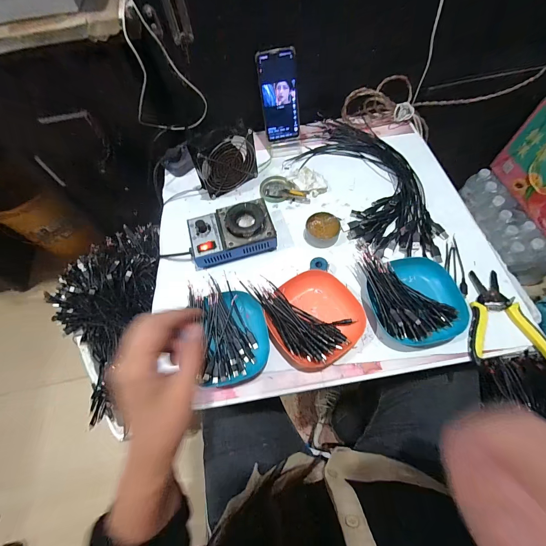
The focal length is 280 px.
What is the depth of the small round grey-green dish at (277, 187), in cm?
59.6
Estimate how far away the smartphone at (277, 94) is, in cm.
59.7
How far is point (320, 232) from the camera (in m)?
0.521
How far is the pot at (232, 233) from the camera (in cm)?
51.9
